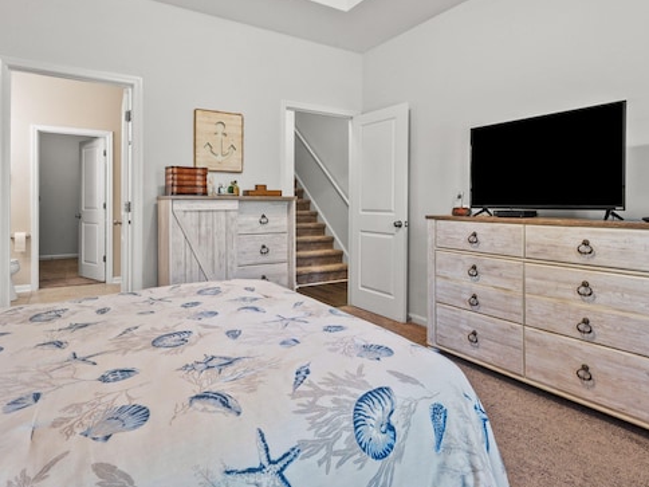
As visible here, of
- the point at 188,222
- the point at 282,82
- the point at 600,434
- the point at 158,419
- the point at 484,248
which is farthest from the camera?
the point at 282,82

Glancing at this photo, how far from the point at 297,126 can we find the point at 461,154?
392cm

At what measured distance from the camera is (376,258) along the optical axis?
4.30 metres

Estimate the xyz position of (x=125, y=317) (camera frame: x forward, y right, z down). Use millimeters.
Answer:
(1569, -674, 250)

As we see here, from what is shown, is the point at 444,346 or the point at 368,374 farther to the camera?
the point at 444,346

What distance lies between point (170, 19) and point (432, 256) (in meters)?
2.80

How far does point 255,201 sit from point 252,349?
252cm

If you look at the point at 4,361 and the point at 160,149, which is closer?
the point at 4,361

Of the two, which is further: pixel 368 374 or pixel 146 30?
pixel 146 30

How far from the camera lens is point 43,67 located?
126 inches

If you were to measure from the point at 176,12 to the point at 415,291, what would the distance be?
310 centimetres

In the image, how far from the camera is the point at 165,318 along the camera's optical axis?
1.54m

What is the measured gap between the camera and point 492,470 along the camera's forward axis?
1079mm

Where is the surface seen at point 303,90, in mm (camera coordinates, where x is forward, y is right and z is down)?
(4268, -191, -1472)

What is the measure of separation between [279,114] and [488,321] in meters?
2.63

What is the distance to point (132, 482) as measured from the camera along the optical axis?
72 cm

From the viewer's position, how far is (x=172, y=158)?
12.2 ft

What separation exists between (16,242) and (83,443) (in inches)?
224

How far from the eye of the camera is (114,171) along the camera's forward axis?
19.5ft

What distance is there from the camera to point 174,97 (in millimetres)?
3684

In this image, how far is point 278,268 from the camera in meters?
3.74

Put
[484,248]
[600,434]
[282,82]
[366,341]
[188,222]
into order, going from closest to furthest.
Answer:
1. [366,341]
2. [600,434]
3. [484,248]
4. [188,222]
5. [282,82]

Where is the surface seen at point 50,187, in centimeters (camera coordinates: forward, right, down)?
(788, -464, -96)
